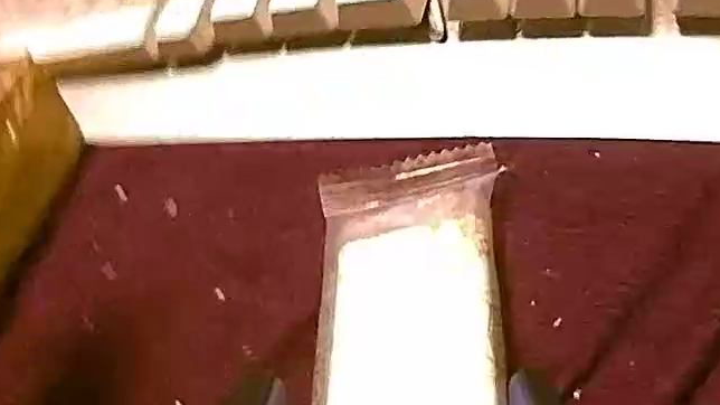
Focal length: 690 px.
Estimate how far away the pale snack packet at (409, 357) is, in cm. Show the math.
Physical span ≈ 3.8 cm
Edge pixels: (315, 363), (504, 353)
Span in the image = √((504 - 315)² + (363 - 353)²) = 189 px
Depth = focal length · physical span / span in the image = 690 · 3.8 / 189 = 13.9 cm
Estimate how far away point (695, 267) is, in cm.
13.2
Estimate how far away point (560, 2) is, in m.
0.17
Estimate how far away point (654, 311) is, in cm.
12.9
